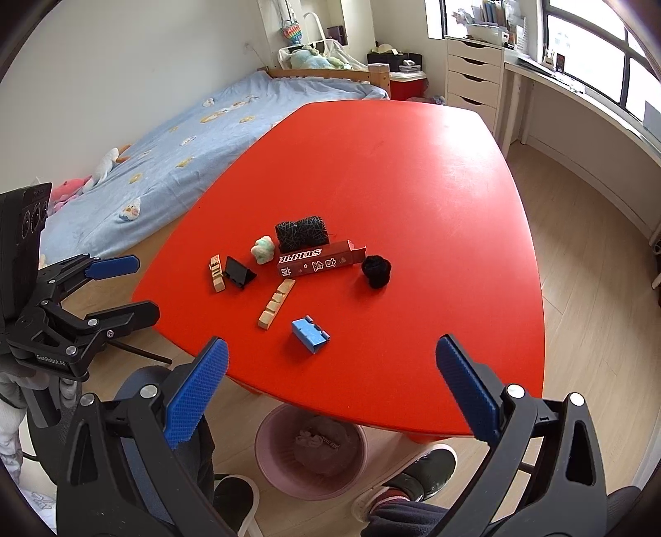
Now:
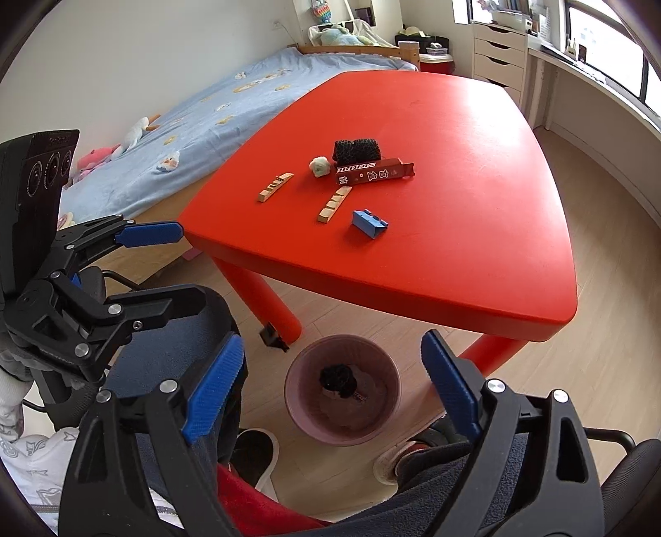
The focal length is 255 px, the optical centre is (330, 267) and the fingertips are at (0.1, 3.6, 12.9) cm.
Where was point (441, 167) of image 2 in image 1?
[400, 241]
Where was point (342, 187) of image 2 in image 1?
[284, 280]
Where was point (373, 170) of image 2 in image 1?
[318, 259]
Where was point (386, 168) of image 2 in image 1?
[333, 256]
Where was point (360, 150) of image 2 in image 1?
[304, 234]
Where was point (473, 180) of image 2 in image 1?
[437, 260]
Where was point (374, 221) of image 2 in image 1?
[315, 334]
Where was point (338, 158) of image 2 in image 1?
[280, 243]
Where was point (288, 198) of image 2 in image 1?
[229, 289]
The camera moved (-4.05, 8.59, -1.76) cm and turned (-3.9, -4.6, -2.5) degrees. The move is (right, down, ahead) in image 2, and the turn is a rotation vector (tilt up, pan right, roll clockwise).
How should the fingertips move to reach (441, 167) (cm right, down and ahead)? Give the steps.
Match in image 1: (400, 241)
Lens distortion: too large to triangulate
Depth ~ 28.2 cm
Right of the camera ~ 14.0 cm
Down from the camera ~ -12.7 cm
Offset = (right, down, depth) - fingertips = (14.0, -12.7, 28.2) - (0.1, 3.6, 12.9) = (13.9, -16.3, 15.3) cm
If I closed now, would that point be between the fingertips? no
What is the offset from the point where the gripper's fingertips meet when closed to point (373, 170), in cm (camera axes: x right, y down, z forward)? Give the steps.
Match in image 1: (318, 259)
Lens distortion: too large to triangulate
Depth ~ 27.8 cm
Right of the camera ~ 5.0 cm
Down from the camera ~ -11.3 cm
Offset = (right, down, depth) - fingertips = (5.0, -11.3, 27.8) - (0.1, 3.6, 12.9) = (4.9, -14.9, 14.9) cm
If I closed now, would that point be between the fingertips? no
